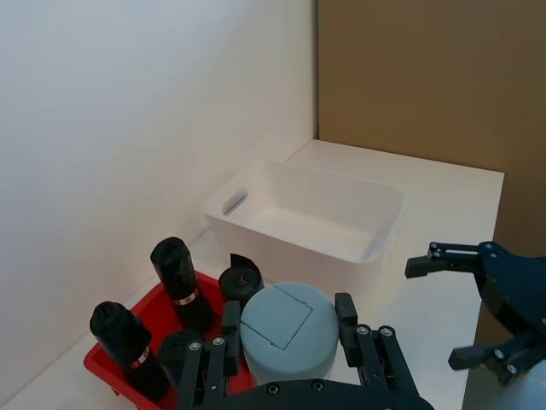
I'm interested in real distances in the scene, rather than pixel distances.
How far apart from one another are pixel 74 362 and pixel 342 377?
0.374m

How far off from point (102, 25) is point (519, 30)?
0.743 metres

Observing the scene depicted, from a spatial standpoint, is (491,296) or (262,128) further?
(262,128)

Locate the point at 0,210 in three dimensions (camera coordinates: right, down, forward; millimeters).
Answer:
(-306, 11, 372)

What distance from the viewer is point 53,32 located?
375 millimetres

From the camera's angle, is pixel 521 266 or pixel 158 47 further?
pixel 158 47

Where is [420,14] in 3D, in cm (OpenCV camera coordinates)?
(31.7, -40.5, 72.5)

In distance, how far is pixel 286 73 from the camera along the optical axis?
0.811m

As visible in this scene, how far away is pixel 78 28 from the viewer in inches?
15.56

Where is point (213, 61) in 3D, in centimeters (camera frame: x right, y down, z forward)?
(-10.8, -24.7, 59.7)

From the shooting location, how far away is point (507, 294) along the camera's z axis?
0.778 ft

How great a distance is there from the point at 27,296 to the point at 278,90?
0.629m

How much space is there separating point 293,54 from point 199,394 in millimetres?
806

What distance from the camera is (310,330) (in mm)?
167

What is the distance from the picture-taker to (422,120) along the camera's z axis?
83.0 centimetres

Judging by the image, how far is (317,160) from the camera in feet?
2.980

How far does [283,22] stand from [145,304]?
648 millimetres

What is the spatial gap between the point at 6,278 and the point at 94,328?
158 mm

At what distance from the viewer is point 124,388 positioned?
365 mm

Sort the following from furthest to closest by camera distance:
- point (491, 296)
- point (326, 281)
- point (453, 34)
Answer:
point (453, 34) → point (326, 281) → point (491, 296)

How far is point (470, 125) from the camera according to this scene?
30.68 inches

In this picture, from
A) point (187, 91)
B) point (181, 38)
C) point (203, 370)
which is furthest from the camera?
point (187, 91)

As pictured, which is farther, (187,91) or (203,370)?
(187,91)
